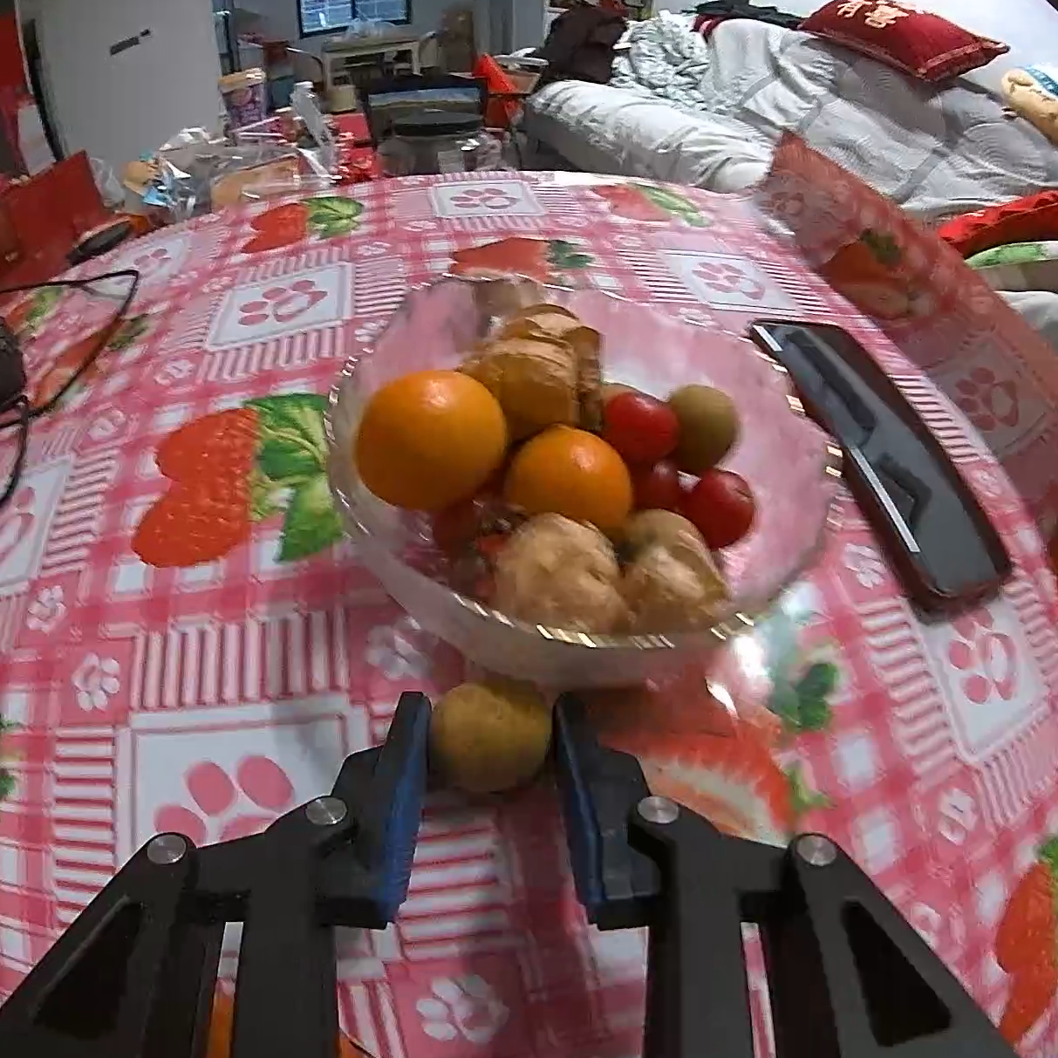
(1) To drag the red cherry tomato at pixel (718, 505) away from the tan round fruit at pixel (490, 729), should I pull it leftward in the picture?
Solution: No.
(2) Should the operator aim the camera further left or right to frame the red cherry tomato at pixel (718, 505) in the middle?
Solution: Right.
